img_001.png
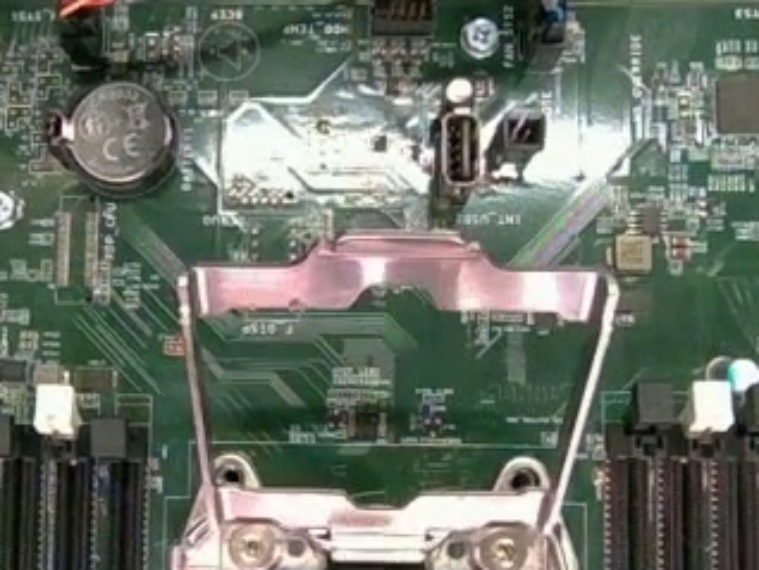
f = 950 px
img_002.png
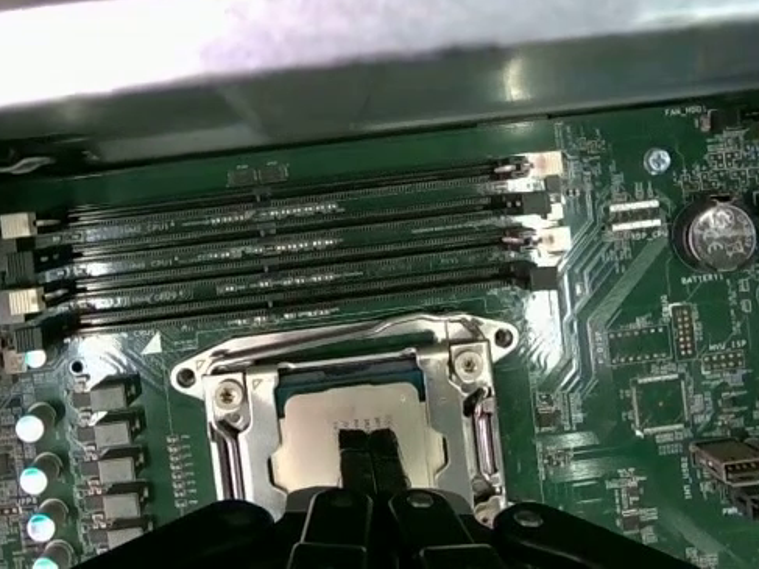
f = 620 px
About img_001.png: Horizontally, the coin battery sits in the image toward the left.
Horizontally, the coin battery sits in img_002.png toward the right.
